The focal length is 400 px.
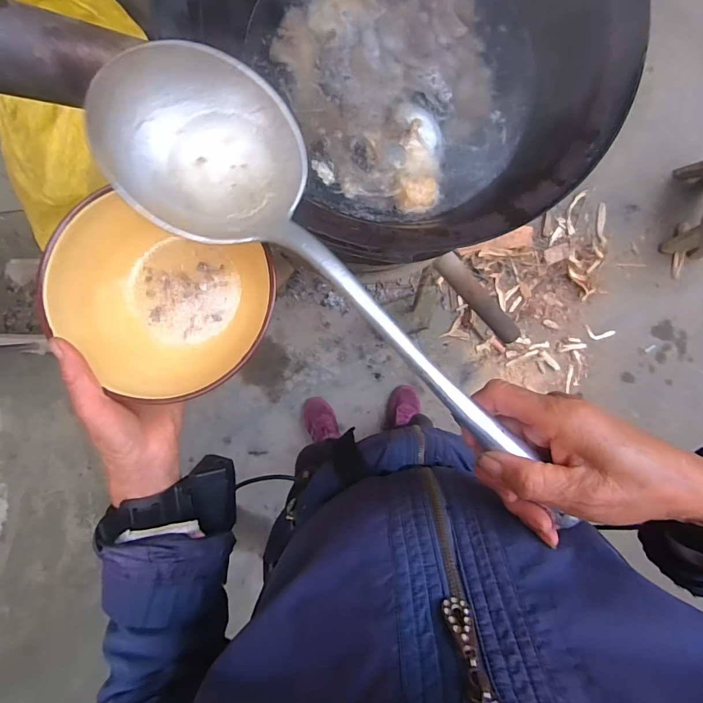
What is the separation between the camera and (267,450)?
1214 millimetres

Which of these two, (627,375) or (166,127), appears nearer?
(166,127)

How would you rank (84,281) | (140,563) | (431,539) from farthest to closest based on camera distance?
(84,281) → (140,563) → (431,539)

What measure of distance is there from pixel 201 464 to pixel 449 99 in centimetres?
45.2

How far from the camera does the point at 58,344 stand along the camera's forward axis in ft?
0.936

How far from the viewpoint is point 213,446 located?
46.63 inches

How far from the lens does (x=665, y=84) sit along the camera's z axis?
58.49 inches

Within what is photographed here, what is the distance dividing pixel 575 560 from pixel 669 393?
138.5cm

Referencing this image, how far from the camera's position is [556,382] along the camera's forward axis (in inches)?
50.02

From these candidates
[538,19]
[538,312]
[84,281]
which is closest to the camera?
[84,281]

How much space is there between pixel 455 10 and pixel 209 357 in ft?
1.520

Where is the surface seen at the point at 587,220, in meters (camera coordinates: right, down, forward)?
(0.760, -0.421, 1.296)

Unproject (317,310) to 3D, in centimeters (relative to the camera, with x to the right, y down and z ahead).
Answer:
(-9.9, -12.0, 118.2)

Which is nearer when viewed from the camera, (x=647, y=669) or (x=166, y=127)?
(x=647, y=669)

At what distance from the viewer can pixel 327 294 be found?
1.212 meters

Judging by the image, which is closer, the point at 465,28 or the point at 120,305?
the point at 120,305

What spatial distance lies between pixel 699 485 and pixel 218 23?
1.686ft

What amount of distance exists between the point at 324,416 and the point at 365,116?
860 mm

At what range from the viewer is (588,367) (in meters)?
1.283

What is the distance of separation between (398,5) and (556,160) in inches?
10.12

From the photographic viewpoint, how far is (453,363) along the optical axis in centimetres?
130.9

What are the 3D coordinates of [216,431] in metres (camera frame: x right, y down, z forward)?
(-0.399, 0.237, 1.191)

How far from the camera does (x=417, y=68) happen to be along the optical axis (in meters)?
0.445
